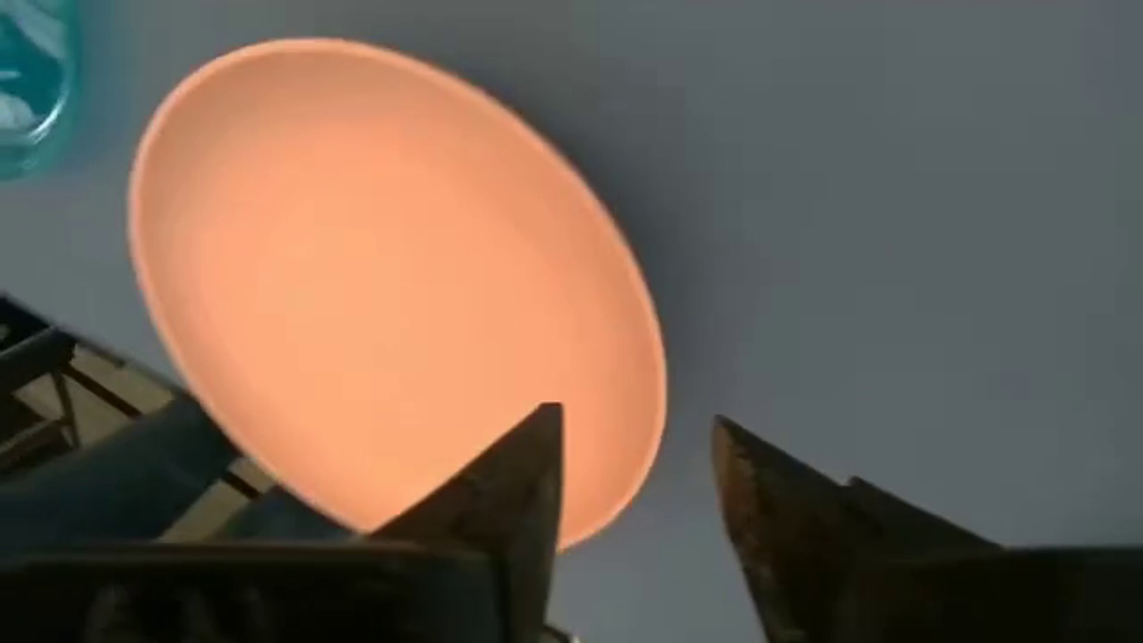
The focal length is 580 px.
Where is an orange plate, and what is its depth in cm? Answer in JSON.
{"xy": [395, 288], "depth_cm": 21.1}
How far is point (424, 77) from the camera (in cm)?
15.0
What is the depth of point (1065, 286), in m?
0.147
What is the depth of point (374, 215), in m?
0.197
